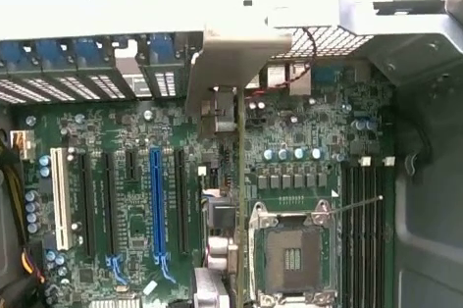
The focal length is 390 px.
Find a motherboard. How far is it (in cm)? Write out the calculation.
Location: (133, 205)
Opposite edges: (28, 222), (392, 204)
Size in pixels = √((392 - 28)² + (222 - 204)²) = 364 px
Real size ≈ 31.3 cm
Depth = focal length · real size / size in pixels = 390 · 31.3 / 364 = 33.5 cm
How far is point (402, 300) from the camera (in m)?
0.330
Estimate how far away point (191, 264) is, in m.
0.334
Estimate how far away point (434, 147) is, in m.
0.282
